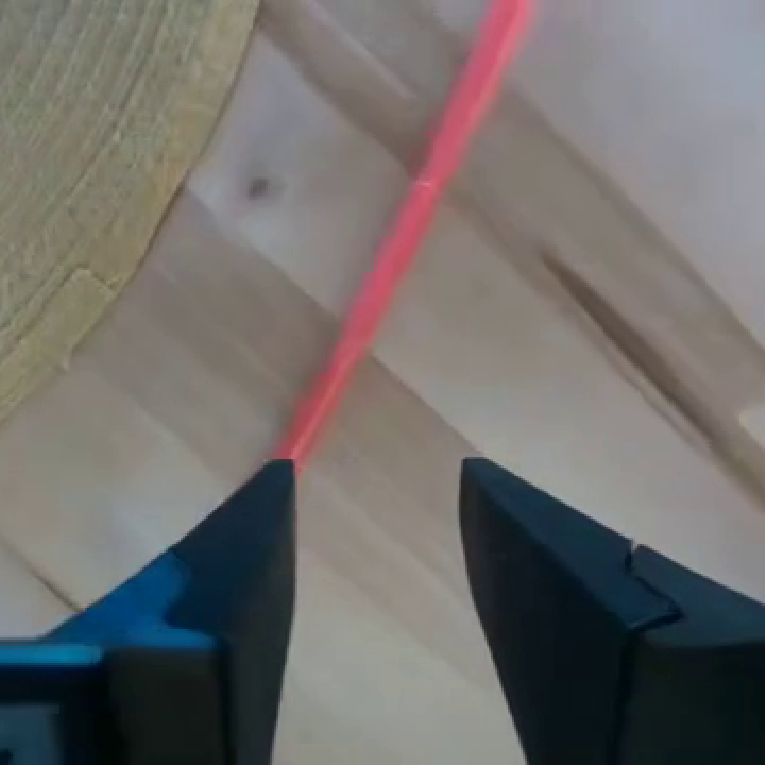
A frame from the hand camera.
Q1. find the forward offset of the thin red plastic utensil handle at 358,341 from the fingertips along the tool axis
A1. 0.046 metres

